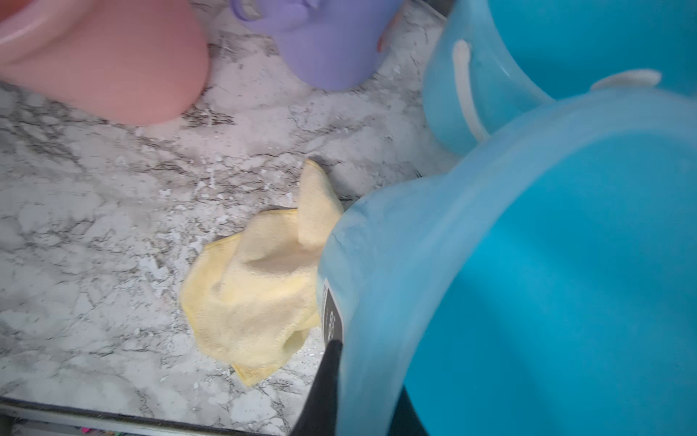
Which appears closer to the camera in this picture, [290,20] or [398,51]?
[290,20]

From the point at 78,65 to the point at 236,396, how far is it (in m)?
0.36

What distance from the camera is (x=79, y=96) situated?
228mm

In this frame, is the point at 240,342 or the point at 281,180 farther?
the point at 281,180

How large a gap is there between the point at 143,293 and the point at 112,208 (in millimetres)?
112

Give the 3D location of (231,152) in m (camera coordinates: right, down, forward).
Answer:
(-0.162, -0.083, 0.333)

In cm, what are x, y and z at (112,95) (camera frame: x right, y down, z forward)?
(-23.3, -11.1, 23.8)

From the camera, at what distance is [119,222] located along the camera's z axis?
321 millimetres

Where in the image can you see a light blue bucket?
(528, 264)

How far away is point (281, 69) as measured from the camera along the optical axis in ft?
1.12

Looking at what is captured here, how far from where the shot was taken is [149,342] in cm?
32.0

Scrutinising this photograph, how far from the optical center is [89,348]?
316mm

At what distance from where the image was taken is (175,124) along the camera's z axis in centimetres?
32.9

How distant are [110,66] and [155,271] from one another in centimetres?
22.5

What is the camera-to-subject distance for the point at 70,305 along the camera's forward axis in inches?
12.41

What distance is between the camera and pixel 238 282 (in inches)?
11.36

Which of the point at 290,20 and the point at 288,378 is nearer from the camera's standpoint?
the point at 290,20

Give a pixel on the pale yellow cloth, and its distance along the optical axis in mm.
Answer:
(256, 294), 290 mm

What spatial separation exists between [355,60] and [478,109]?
13.6cm
